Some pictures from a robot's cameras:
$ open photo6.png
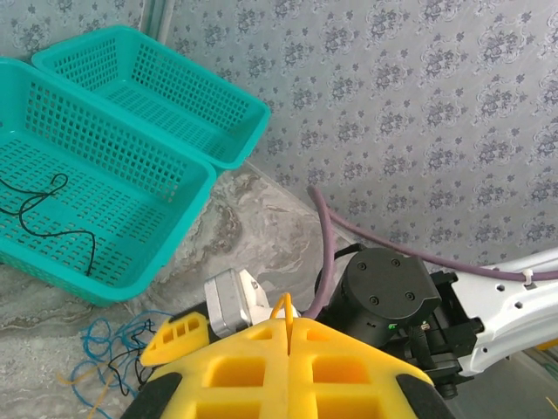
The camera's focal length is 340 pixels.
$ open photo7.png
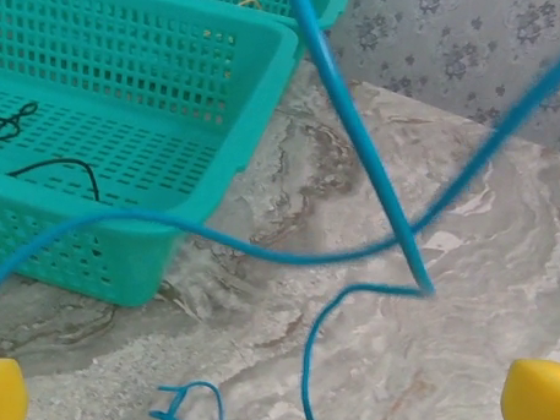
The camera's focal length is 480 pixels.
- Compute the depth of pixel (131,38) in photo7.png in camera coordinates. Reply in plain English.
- About 397 millimetres.
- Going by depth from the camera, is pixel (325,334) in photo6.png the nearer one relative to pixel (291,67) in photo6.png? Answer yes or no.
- Yes
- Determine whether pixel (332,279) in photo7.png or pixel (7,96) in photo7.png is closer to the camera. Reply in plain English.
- Pixel (332,279) in photo7.png is closer to the camera.
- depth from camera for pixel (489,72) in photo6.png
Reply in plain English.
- Its depth is about 549 millimetres.
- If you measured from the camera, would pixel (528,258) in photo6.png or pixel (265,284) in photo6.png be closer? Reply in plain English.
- Looks like pixel (528,258) in photo6.png.
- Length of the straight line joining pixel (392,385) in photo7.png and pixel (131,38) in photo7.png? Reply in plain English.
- That's roughly 331 millimetres.
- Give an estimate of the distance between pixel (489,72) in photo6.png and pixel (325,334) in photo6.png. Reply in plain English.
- ~624 millimetres
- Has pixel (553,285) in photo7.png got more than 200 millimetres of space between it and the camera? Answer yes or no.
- Yes
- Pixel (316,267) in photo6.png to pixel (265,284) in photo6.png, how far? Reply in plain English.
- Looks like 118 millimetres.
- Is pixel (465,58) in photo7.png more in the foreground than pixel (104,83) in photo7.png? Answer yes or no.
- No
